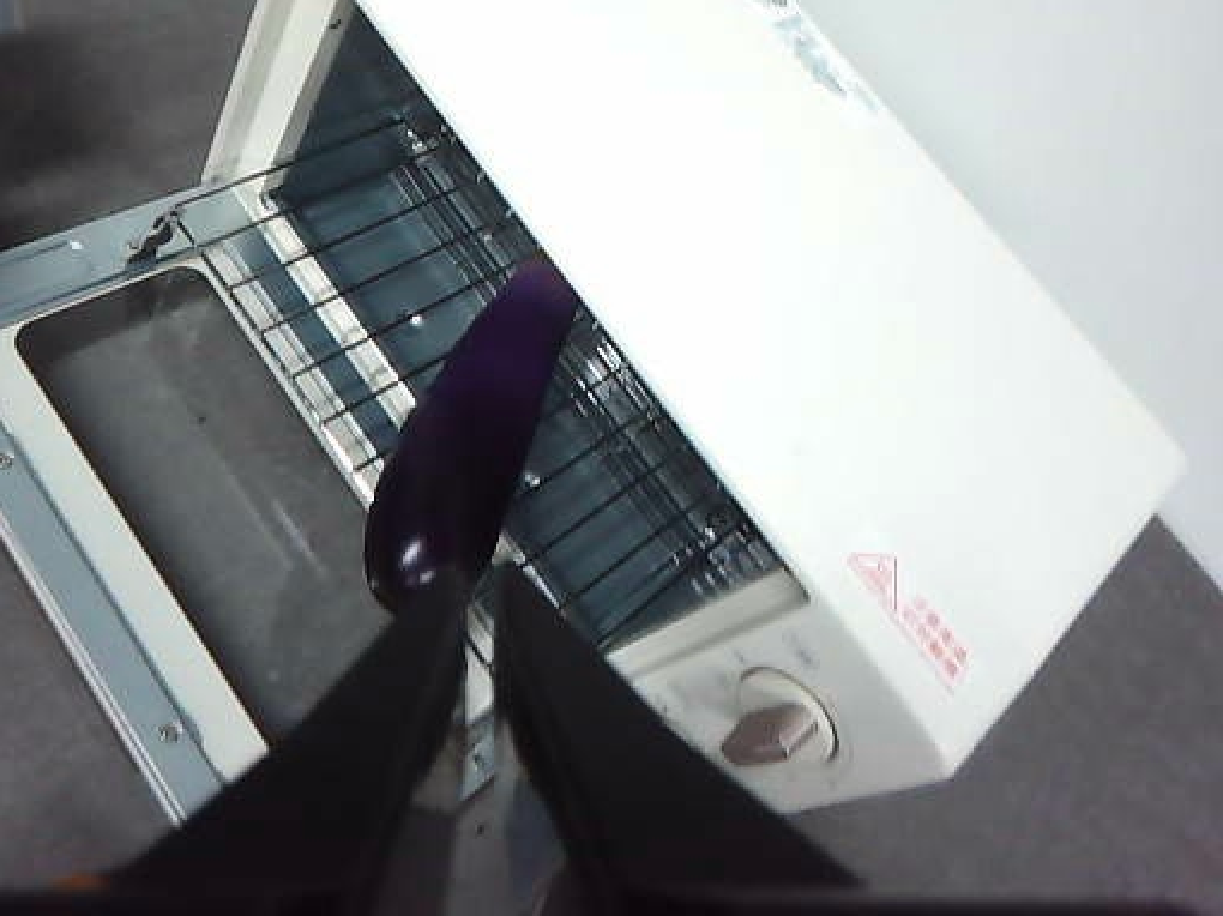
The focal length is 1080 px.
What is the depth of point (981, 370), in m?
0.410
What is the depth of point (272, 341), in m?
0.503
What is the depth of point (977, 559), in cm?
36.1
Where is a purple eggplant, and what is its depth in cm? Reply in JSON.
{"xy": [447, 533], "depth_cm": 30.5}
